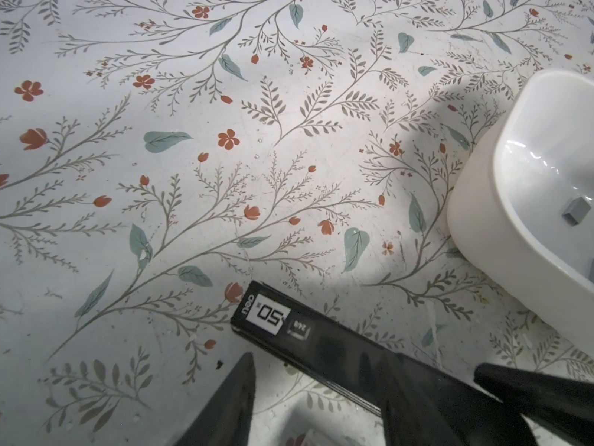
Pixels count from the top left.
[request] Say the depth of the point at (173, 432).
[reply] Around 143 mm.
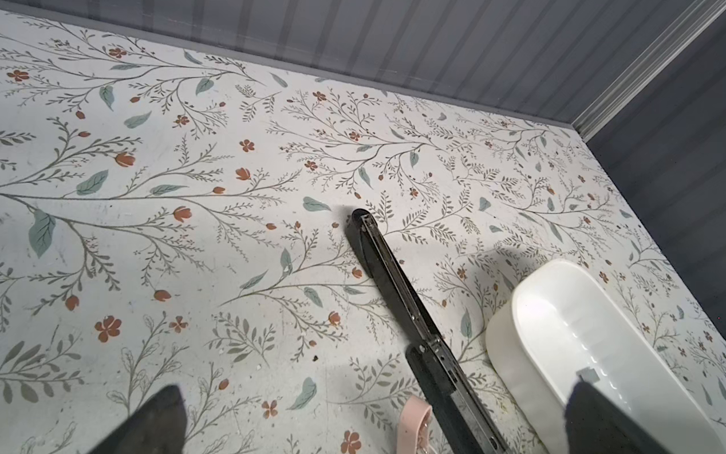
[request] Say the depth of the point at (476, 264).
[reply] Around 479 mm.
